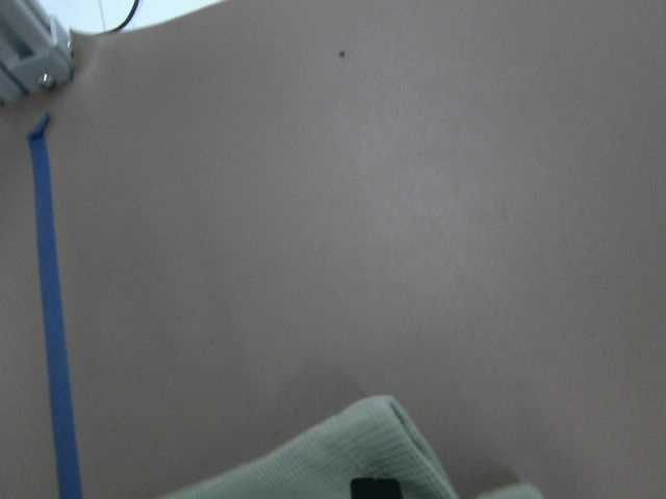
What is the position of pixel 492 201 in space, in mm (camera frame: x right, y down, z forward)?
(77, -23, 235)

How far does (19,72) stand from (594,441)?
13.67 inches

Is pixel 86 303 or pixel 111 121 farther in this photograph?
pixel 111 121

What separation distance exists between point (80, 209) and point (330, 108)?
5.85 inches

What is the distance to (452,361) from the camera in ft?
0.677

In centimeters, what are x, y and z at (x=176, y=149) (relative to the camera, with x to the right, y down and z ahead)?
(-8.9, -5.6, 27.2)

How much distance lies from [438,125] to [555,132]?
2.31 inches

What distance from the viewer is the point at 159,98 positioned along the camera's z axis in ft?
0.949

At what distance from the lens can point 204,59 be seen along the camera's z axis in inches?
11.72

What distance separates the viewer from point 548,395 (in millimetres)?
196

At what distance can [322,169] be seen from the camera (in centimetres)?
25.5

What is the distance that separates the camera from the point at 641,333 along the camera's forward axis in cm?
20.2

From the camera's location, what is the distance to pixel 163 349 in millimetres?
225

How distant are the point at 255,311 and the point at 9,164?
182mm

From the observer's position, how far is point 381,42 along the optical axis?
0.939 ft

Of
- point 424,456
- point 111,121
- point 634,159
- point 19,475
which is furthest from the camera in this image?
point 111,121

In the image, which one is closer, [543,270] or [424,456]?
[424,456]

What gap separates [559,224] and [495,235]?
0.098 ft

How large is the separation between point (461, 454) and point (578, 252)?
0.105 m

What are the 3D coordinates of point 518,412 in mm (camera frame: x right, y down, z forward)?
(75, 67, 195)

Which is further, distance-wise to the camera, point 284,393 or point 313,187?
point 313,187

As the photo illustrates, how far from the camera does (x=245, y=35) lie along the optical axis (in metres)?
0.302

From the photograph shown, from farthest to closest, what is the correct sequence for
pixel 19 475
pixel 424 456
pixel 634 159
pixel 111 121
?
1. pixel 111 121
2. pixel 634 159
3. pixel 19 475
4. pixel 424 456
